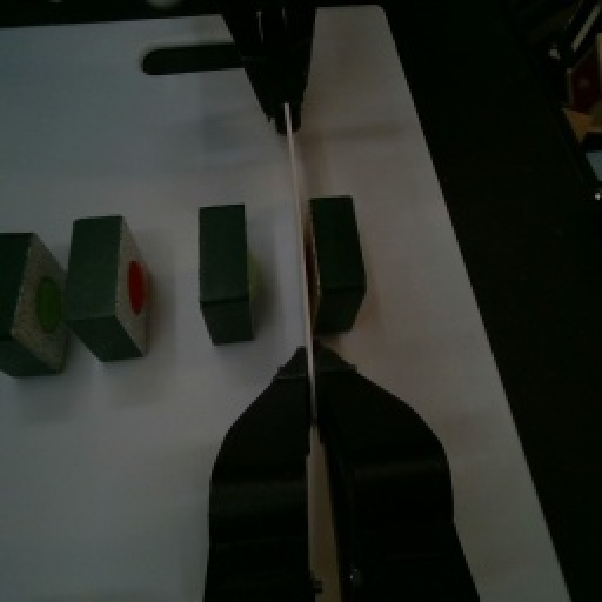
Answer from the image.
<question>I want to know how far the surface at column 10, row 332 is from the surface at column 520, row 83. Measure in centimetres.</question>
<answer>Somewhere around 31.3 cm.</answer>
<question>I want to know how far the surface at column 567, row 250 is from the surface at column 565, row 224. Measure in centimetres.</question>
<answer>Somewhere around 1.4 cm.</answer>
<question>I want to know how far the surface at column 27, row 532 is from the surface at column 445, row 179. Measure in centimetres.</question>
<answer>Somewhere around 25.1 cm.</answer>
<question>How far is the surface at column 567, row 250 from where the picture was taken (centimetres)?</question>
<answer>Close to 21.3 cm.</answer>
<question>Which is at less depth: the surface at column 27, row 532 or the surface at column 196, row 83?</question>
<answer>The surface at column 27, row 532 is nearer.</answer>
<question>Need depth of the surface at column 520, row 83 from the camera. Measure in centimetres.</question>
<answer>I'd estimate 25.4 cm.</answer>
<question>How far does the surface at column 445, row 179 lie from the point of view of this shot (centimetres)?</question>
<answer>The camera is 22.4 cm from the surface at column 445, row 179.</answer>
